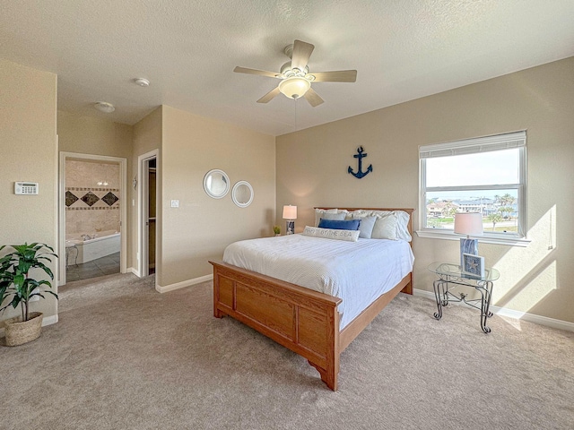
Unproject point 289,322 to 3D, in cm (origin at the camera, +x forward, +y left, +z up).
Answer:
(201, -2, -88)

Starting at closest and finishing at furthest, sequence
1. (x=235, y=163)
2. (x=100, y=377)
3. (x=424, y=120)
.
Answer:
1. (x=100, y=377)
2. (x=424, y=120)
3. (x=235, y=163)

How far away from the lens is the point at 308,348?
1.86 metres

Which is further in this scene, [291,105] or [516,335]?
[291,105]

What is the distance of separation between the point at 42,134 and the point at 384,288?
3915 millimetres

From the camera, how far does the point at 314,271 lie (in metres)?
1.90

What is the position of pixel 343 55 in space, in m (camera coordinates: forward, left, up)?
(2.35, -0.55, 1.54)

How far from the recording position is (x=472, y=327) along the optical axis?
2520 mm

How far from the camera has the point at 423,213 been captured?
3.42m

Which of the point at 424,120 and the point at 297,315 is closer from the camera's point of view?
the point at 297,315

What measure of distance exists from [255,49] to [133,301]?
3.34 m

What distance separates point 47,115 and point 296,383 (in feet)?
11.7

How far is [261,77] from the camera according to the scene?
2.77 metres

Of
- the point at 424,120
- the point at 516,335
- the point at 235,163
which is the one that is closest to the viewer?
the point at 516,335

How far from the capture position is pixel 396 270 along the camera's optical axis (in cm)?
278

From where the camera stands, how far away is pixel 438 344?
2.23 meters

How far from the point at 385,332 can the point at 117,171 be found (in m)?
7.57

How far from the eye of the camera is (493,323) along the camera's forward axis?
2.61 metres

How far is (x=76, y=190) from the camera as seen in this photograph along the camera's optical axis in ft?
20.4

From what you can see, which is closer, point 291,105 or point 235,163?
point 291,105

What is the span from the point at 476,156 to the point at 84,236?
7843mm

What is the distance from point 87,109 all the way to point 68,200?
11.8 ft

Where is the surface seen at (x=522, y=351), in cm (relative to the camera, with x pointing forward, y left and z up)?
(211, -203, -118)
